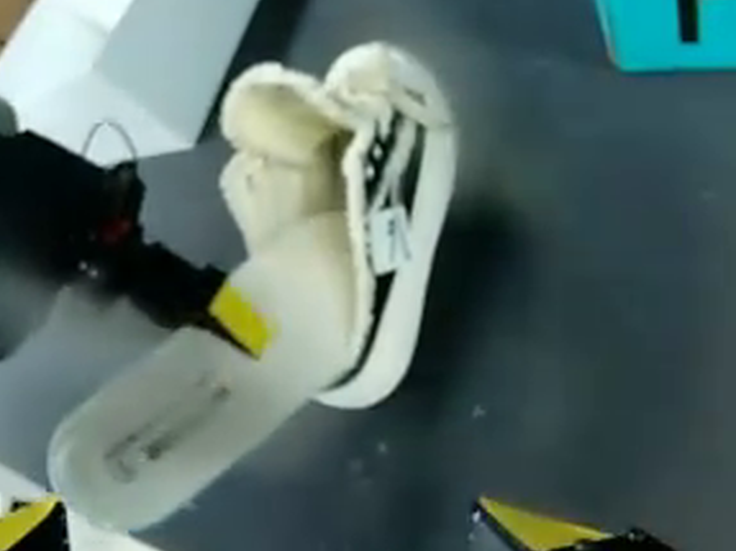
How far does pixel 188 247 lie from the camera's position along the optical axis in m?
0.46

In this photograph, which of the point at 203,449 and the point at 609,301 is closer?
the point at 203,449

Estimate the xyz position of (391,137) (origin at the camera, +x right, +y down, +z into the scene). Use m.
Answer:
(0.015, -0.083, 0.321)

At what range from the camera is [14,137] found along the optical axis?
9.65 inches

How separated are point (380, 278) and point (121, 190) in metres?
0.15

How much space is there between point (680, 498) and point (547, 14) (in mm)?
356

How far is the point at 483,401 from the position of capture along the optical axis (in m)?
0.30

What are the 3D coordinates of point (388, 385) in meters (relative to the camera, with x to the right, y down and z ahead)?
(0.012, 0.063, 0.310)

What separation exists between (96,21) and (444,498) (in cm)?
85.7

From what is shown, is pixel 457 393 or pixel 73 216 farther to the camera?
pixel 457 393

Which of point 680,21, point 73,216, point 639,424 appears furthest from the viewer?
point 680,21

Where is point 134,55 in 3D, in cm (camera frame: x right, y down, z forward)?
(-20.5, -20.8, 43.8)

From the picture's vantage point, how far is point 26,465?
0.45 m

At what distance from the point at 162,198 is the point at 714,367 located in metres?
0.48

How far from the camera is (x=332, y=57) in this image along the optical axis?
47.8 cm

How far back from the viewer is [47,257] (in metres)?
0.22

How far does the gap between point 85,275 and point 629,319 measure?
293 millimetres

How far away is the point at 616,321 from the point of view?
11.09 inches

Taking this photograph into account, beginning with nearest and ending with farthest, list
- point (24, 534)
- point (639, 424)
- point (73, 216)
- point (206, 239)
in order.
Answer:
point (24, 534) → point (73, 216) → point (639, 424) → point (206, 239)

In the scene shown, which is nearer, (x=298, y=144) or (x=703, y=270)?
(x=703, y=270)

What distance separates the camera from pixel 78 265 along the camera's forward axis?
0.25 metres

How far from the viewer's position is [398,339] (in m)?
0.31

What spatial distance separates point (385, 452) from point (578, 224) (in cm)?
17.9
